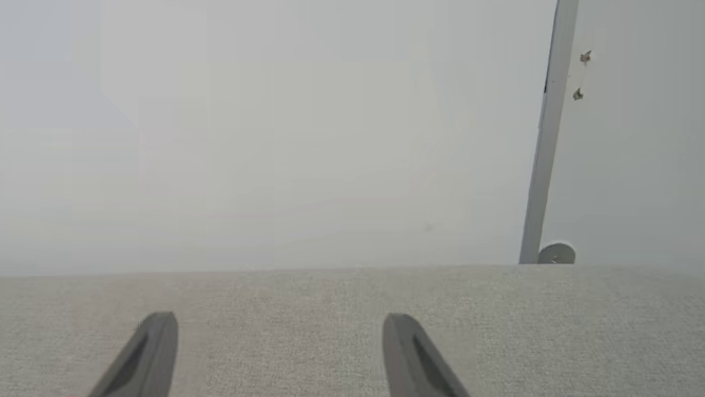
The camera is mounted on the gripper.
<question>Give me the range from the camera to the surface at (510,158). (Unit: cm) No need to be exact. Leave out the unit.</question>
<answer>58</answer>
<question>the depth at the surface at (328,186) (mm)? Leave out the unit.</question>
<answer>587</answer>
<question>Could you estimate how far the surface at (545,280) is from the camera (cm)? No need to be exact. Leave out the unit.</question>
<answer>41</answer>
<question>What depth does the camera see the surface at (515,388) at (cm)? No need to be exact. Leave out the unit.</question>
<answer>29</answer>
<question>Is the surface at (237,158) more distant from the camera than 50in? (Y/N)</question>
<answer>N</answer>
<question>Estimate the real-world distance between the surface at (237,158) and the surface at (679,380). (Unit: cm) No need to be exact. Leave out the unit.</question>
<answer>44</answer>
